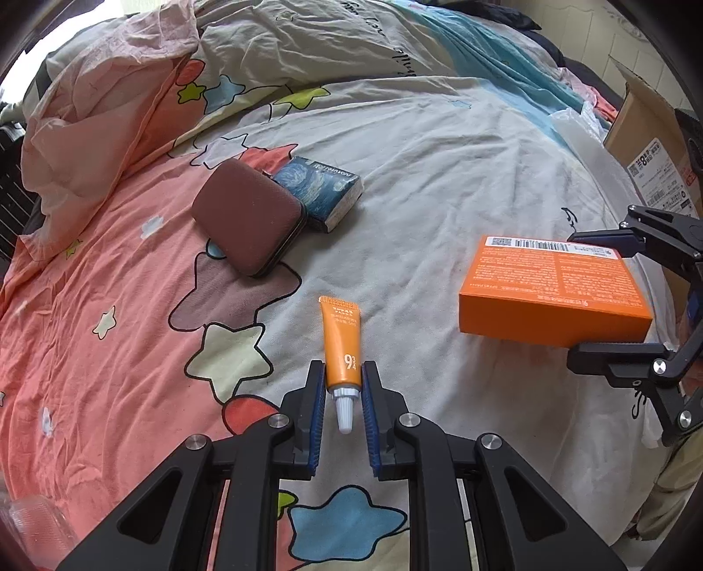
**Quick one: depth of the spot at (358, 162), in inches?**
8.3 inches from the camera.

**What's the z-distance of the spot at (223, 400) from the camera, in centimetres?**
It's roughly 14.1 centimetres from the lens.

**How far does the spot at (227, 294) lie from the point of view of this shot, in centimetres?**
About 16.9 centimetres from the camera.

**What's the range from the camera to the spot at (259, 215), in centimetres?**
About 16.5 centimetres from the camera.

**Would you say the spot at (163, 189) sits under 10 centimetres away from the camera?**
no

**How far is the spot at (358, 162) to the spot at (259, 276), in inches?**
About 5.2 inches apart.

